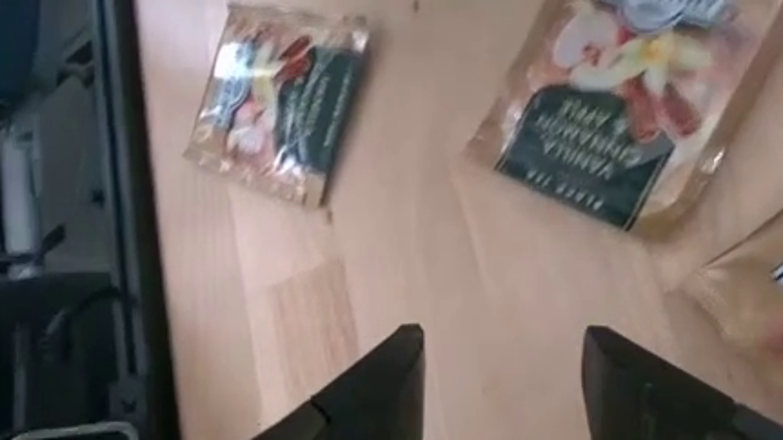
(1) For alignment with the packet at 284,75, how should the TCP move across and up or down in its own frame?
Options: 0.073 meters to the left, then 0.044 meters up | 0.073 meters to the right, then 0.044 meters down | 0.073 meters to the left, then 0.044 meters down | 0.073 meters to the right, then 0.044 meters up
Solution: 0.073 meters to the left, then 0.044 meters up
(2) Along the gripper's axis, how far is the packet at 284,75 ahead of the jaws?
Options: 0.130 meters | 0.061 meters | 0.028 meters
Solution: 0.130 meters
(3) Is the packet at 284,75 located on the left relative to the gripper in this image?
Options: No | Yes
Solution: Yes
